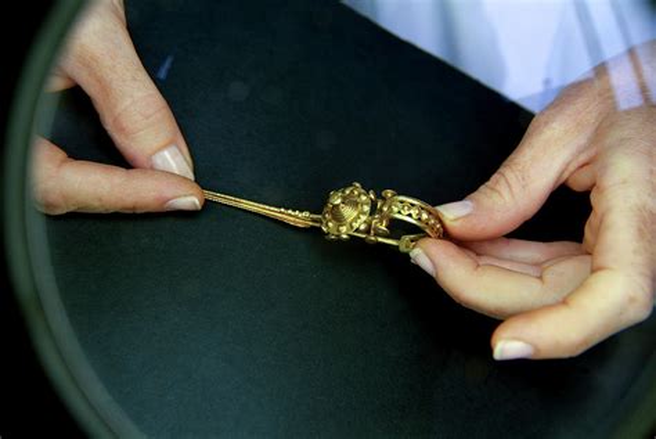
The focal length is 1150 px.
**What's the depth of the gold pin in this frame? In mm, please. Digits only.**
333

**What's the as-the-crow-flies distance from the spot at pixel <253, 341> to the spot at pixel <426, 290>? In mm, please. Digits only.**
52

**What's the z-distance of the spot at pixel <426, 290> from the camera? In mm, please. Digits only.**
329

**Please tell me the depth of the spot at pixel <310, 15> as seen from the camera. In mm, please. Digits only.**
361

**What's the distance from my viewpoint to the spot at pixel <253, 341>? In mm, please. Digits only.**
322

